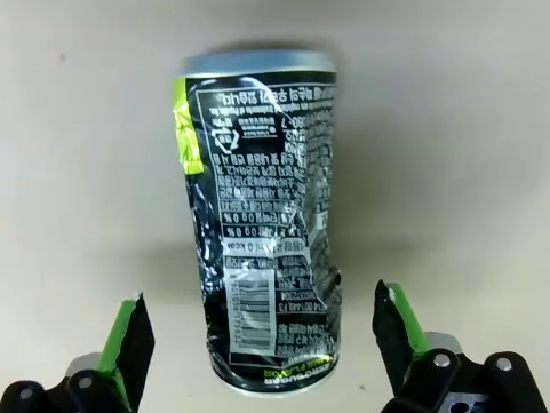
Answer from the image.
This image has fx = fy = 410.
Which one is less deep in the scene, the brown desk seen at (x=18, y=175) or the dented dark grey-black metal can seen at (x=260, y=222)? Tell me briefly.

That's the dented dark grey-black metal can.

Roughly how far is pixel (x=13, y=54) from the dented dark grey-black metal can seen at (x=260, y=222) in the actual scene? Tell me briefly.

About 0.132 metres, straight-line.

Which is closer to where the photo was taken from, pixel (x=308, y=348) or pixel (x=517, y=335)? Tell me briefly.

Pixel (x=308, y=348).

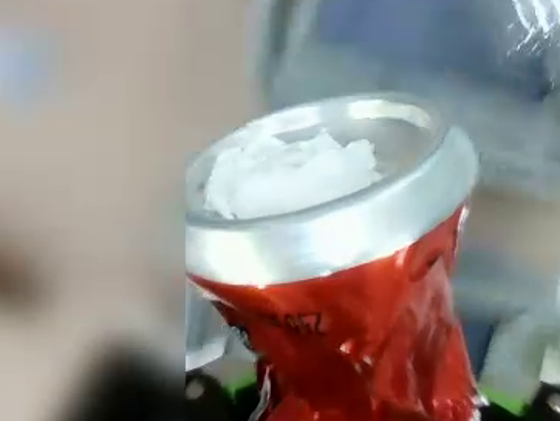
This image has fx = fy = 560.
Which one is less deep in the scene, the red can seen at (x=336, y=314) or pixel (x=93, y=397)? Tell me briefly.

That's the red can seen at (x=336, y=314).

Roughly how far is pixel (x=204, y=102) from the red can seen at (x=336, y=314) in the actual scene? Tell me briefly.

About 0.303 metres, straight-line.

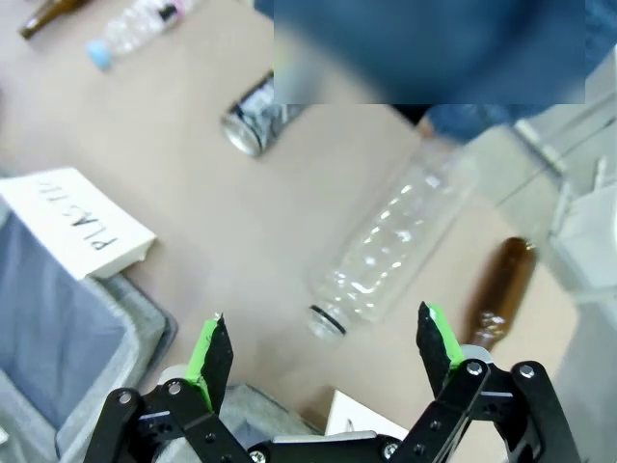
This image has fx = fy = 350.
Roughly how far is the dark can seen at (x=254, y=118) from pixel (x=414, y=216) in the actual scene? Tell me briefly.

About 0.202 metres, straight-line.

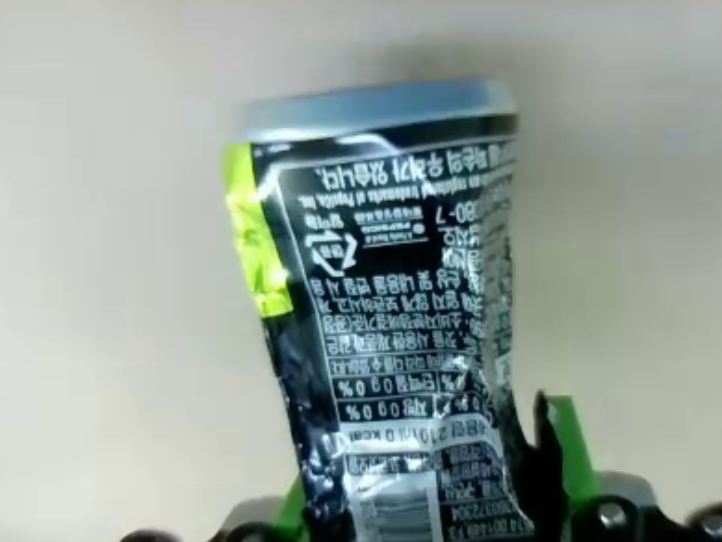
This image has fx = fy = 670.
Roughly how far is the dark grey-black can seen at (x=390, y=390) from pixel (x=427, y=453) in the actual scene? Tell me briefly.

About 0.013 metres, straight-line.

